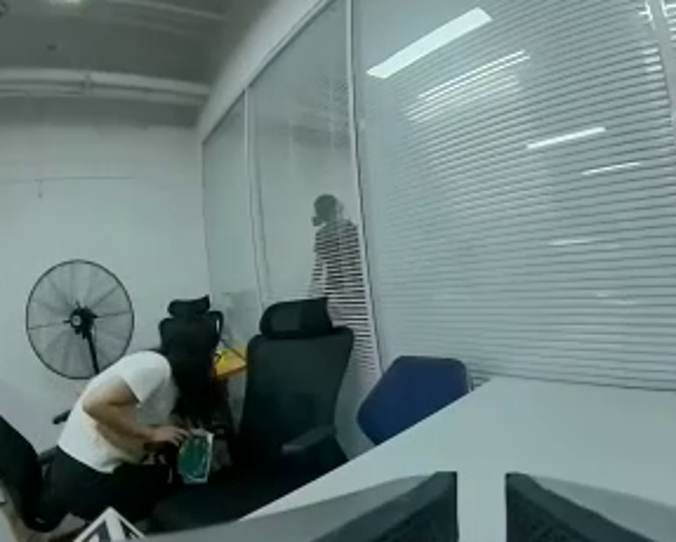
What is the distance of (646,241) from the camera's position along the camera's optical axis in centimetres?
56.0

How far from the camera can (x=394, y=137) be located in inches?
47.89

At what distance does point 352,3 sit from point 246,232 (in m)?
1.50

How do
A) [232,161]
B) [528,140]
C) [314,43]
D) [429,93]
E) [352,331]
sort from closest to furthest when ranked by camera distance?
[528,140] < [429,93] < [352,331] < [314,43] < [232,161]

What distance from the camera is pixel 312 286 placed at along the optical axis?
1.76 m

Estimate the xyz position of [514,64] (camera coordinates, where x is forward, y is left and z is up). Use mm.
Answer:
(812, -433, 581)

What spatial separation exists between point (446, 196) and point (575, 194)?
410mm

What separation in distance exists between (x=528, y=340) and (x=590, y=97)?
652 millimetres

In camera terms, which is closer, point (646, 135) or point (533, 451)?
point (533, 451)

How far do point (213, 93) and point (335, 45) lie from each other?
72.71 inches

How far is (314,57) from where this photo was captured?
1660mm

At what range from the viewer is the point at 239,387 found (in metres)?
2.46

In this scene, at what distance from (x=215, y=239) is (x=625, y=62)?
2.95 metres

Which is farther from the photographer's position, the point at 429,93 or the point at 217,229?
the point at 217,229

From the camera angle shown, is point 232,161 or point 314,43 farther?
point 232,161

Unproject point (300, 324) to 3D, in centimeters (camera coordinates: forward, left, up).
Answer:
(153.4, 16.1, -21.8)

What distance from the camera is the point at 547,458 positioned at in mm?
447

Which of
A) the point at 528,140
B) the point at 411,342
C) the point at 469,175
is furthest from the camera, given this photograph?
the point at 411,342

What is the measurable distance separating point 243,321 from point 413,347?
5.585 ft

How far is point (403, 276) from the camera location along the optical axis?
1222mm

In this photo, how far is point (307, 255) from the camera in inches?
70.00

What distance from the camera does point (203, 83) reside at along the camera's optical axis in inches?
127.07

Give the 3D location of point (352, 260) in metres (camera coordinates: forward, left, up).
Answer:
(1.463, -0.055, 0.043)
